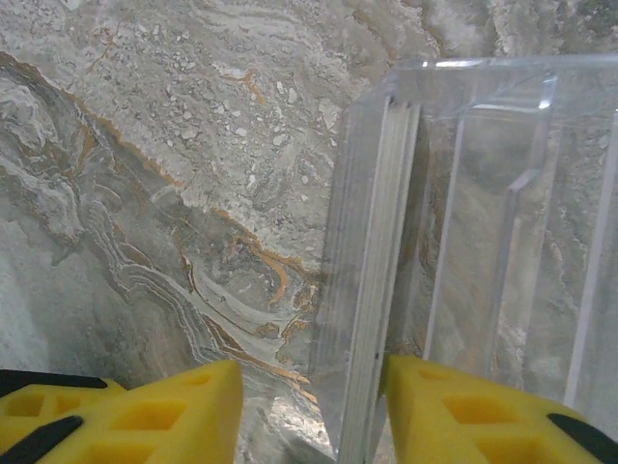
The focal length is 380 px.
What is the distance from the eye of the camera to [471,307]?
131 millimetres

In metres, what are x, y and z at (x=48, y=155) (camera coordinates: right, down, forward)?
(-0.117, -0.035, 0.167)

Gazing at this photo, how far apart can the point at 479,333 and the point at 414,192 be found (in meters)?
0.054

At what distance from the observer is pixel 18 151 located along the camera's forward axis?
0.171 metres

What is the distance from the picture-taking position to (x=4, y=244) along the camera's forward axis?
0.174 m

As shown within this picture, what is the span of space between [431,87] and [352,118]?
0.029 meters

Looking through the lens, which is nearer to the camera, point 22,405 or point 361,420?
point 361,420

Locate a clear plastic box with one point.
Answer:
(463, 222)

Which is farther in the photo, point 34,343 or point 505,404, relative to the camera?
point 34,343

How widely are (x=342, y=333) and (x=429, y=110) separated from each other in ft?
0.283

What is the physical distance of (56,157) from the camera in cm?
16.6

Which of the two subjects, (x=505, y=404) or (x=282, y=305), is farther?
(x=282, y=305)

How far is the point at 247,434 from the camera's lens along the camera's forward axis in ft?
0.495

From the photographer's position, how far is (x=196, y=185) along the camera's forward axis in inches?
5.99

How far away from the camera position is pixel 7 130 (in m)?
0.171

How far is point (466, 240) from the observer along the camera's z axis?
131mm

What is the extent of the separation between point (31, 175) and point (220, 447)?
6.29 inches

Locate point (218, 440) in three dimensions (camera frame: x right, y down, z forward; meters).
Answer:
(-0.018, 0.041, 0.073)
